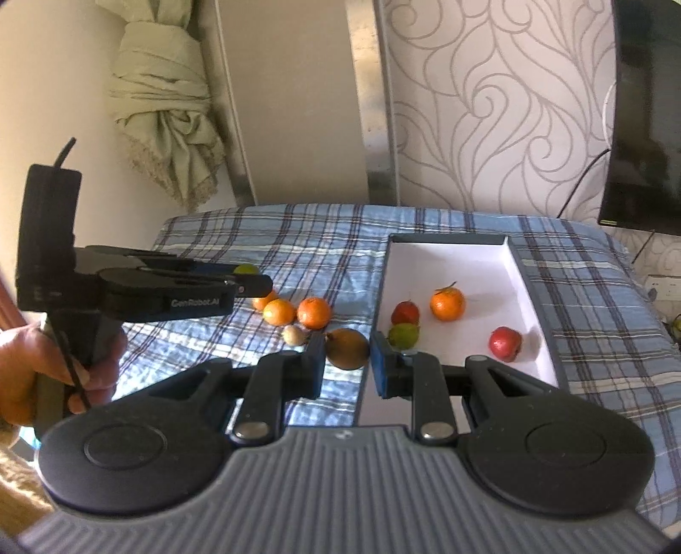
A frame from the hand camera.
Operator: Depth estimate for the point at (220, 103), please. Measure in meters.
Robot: 0.609
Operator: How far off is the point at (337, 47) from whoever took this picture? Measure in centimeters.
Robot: 49.5
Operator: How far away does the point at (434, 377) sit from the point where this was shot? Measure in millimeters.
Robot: 80
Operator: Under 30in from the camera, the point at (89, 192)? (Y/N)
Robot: Y
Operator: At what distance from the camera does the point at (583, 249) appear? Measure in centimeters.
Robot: 40.3
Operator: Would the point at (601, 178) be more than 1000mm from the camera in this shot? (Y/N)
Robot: N
